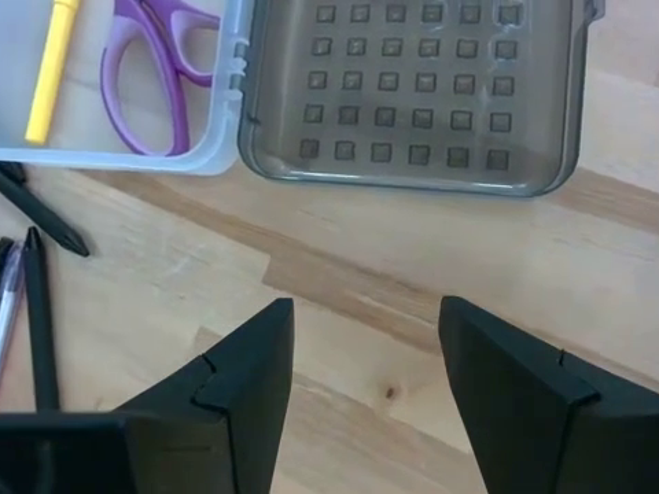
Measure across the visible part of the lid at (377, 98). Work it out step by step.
Actual size ≈ 14.3 cm
Opposite edges: (245, 98), (581, 98)
Apparent size = 581 - 245 = 336 px
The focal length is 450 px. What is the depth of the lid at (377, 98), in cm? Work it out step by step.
Depth = focal length × actual size / apparent size = 450 × 14.3 / 336 = 19.2 cm
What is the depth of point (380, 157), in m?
0.203
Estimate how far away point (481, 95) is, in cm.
19.8
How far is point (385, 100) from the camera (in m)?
0.205
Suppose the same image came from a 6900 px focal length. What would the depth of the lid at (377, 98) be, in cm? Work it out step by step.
Depth = focal length × actual size / apparent size = 6900 × 14.3 / 336 = 293.7 cm
